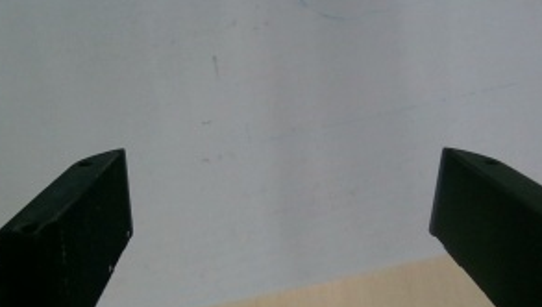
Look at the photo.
> Say how far the spot at pixel (115, 71) is from the white sheet at (243, 67). Reply in plain English.
approx 3.4 in
> How far away from the viewer does the white sheet at (243, 67) sit? Reply in plain English.
Its depth is about 11.0 in.
> what is distance of the spot at pixel (123, 293) to the camera
Reply in plain English.
The camera is 11.9 in from the spot at pixel (123, 293).
> Depth to the spot at pixel (352, 204), please. Reply in plain English.
Depth: 12.3 in.
> Measure how far the spot at pixel (344, 226) and the spot at pixel (518, 80) are from each other. Reply in plain English.
Around 6.7 in.
> distance from camera to the spot at pixel (115, 71)? Reply in plain English.
The camera is 10.5 in from the spot at pixel (115, 71).
